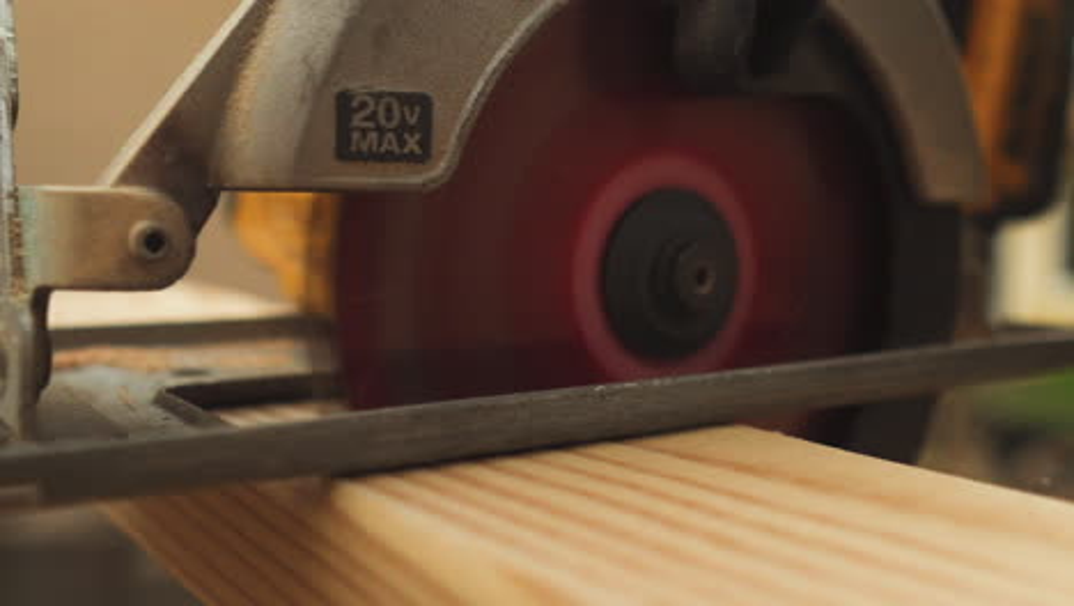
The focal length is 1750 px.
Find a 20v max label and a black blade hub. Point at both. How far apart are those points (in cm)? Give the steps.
20v max label: at (384, 127), depth: about 36.5 cm
Black blade hub: at (671, 274), depth: about 41.5 cm
Offset in the image plane: about 7.0 cm
Depth offset = 41.5 - 36.5 = 5.0 cm
Distance = sqrt(offset in the image plane^2 + depth offset^2) = sqrt(7.0^2 + 5.0^2) = 8.6 cm
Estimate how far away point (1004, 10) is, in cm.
59.4
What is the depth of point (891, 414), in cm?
46.7
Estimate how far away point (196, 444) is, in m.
0.327
